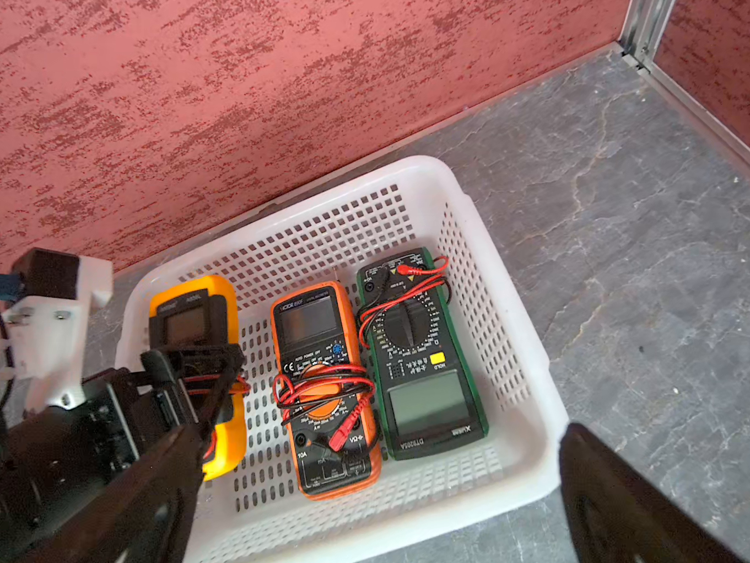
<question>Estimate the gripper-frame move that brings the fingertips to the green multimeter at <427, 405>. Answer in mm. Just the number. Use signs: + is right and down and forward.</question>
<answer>[46, 178, 166]</answer>
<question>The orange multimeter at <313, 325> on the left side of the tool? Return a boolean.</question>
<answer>true</answer>
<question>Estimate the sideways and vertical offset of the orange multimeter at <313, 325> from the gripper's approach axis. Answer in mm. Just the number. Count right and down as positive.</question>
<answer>[-60, 148]</answer>
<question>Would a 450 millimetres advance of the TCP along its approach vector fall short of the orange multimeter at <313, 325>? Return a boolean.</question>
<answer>false</answer>
